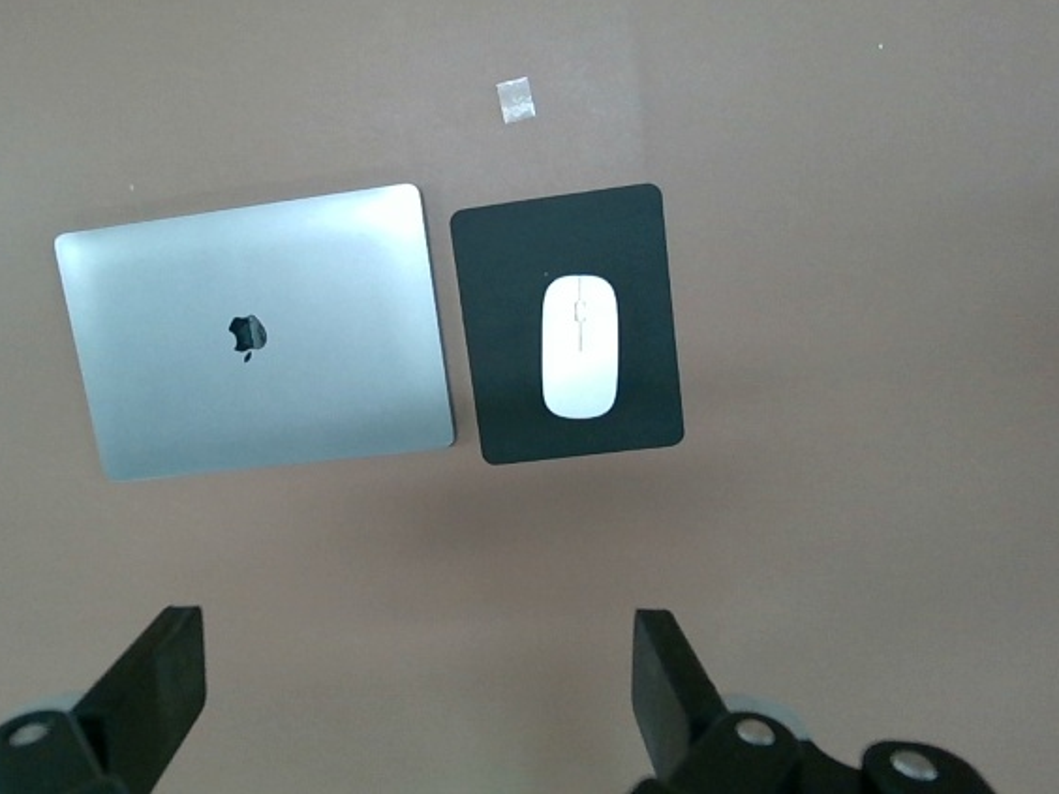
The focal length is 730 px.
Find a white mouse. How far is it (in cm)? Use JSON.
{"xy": [579, 357], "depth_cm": 57.4}
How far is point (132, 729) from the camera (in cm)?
12.0
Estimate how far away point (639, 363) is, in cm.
57.5
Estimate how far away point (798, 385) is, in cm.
56.9
